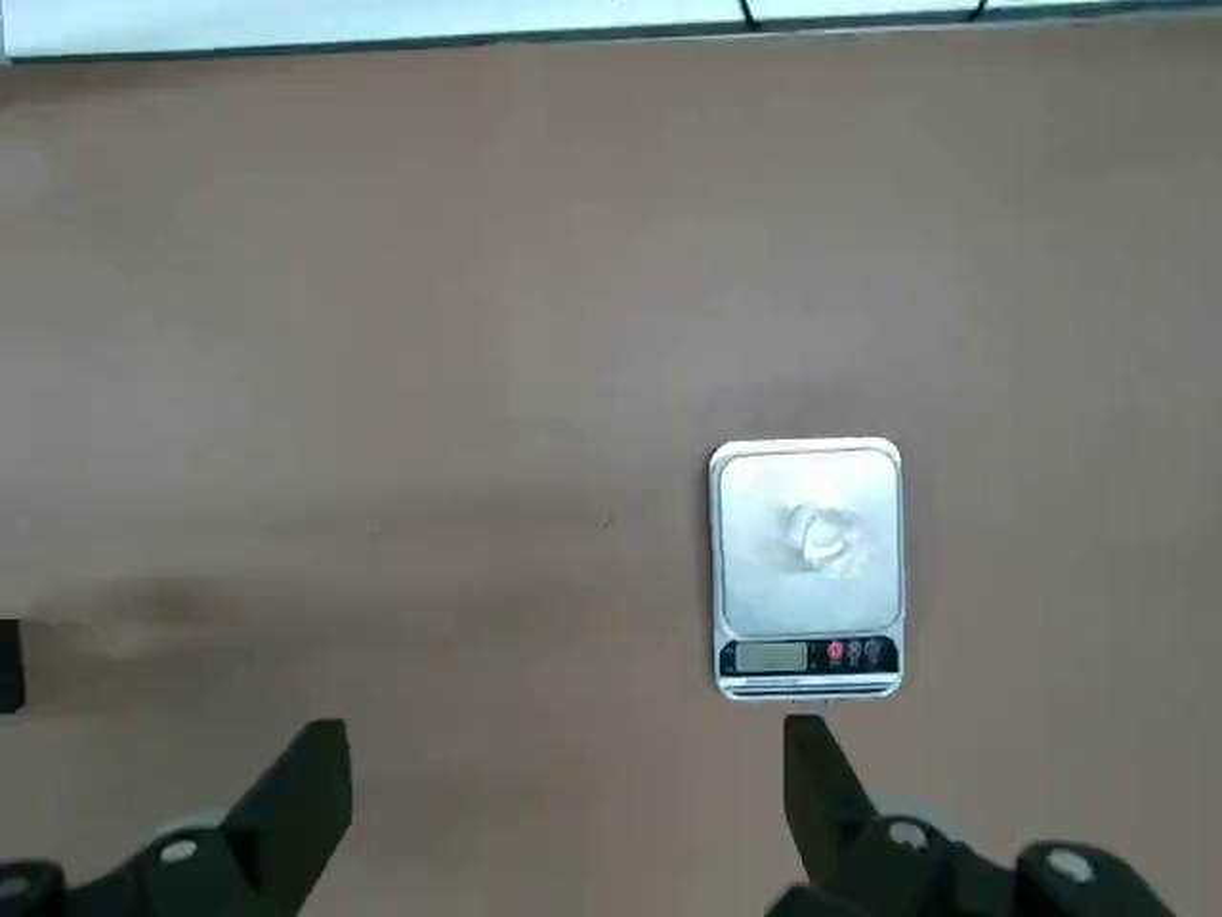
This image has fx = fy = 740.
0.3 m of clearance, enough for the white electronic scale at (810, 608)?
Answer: yes
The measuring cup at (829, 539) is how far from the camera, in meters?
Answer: 0.555 m
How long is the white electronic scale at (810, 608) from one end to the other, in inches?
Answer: 8.0 in
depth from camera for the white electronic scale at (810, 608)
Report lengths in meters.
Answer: 0.562 m
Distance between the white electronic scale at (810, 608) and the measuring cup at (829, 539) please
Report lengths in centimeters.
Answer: 5.5 cm
